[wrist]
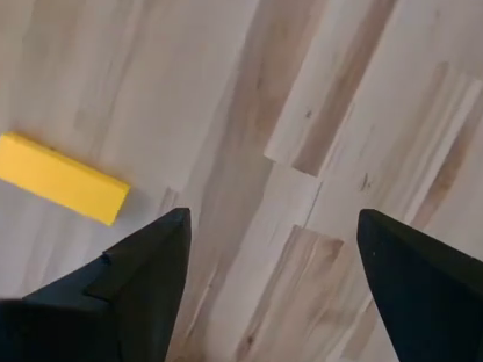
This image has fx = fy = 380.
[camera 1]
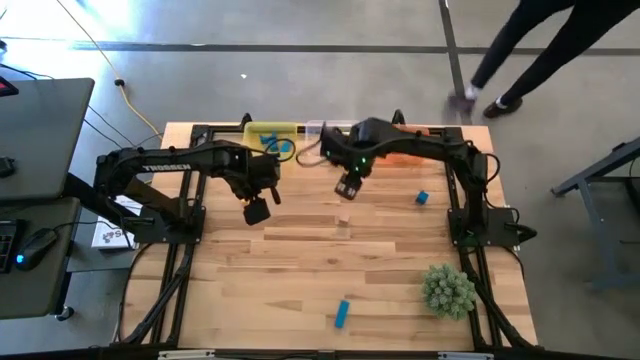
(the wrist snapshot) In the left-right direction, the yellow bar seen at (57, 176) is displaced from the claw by 13.8 cm to the left.
